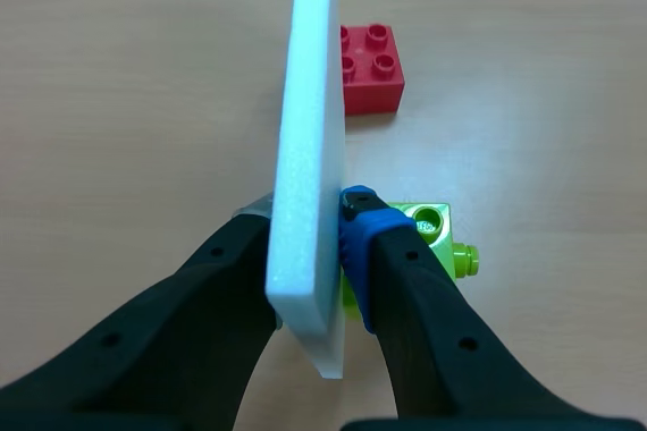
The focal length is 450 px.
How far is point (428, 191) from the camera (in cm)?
18.7
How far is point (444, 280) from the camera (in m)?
0.080
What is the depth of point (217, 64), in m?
0.206
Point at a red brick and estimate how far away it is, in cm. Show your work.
Pixel: (371, 68)
Endpoints: (370, 24), (374, 113)
Apparent span = √((374 - 370)² + (113 - 24)²) = 89 px
Actual span ≈ 3.7 cm
Depth = focal length · actual span / apparent span = 450 · 3.7 / 89 = 18.7 cm
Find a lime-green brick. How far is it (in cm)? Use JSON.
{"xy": [437, 234], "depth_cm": 12.7}
